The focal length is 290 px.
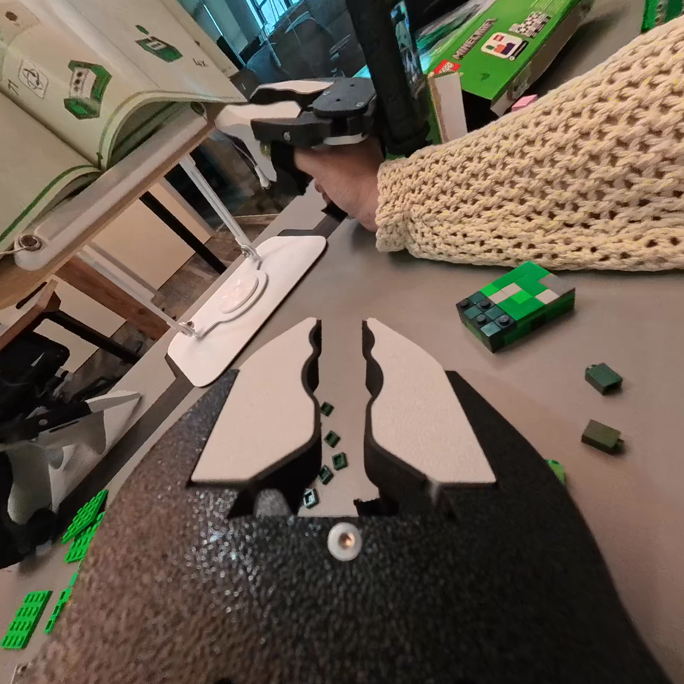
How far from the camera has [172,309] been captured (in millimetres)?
2612

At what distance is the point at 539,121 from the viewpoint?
0.499 feet

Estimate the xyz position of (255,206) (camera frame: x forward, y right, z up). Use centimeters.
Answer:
(321.0, -96.6, 152.0)

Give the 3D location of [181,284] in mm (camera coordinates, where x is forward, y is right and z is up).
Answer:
(2941, -1641, 586)

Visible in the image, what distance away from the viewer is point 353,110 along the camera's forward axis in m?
0.210

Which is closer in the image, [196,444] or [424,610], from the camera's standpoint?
[424,610]

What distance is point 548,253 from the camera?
0.166m

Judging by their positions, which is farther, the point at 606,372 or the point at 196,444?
the point at 606,372

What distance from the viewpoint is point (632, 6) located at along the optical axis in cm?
30.9

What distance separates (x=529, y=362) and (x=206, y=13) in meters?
6.350

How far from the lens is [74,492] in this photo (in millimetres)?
302

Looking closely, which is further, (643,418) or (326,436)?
(326,436)

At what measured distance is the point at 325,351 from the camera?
23.5 centimetres

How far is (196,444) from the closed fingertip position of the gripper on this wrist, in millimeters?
89

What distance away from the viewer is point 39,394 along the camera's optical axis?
1.723 m

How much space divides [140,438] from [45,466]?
0.100 metres

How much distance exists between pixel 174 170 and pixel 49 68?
11.991 feet

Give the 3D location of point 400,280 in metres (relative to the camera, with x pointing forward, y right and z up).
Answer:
(0.241, 0.049, 0.052)

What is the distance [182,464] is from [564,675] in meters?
0.073

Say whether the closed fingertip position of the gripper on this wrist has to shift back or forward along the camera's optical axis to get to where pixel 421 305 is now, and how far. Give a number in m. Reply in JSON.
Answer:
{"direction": "forward", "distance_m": 0.068}

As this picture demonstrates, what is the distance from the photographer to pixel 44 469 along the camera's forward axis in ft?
0.971

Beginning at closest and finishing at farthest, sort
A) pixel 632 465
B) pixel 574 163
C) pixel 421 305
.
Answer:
pixel 632 465
pixel 574 163
pixel 421 305

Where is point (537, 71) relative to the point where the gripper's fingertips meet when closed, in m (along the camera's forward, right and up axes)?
(0.141, 0.194, 0.259)

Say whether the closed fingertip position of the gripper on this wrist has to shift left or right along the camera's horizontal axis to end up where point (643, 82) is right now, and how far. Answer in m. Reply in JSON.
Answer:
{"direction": "right", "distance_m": 0.131}

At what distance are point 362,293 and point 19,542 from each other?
37.0 centimetres

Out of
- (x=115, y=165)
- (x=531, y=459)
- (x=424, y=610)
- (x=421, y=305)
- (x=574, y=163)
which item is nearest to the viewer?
(x=424, y=610)
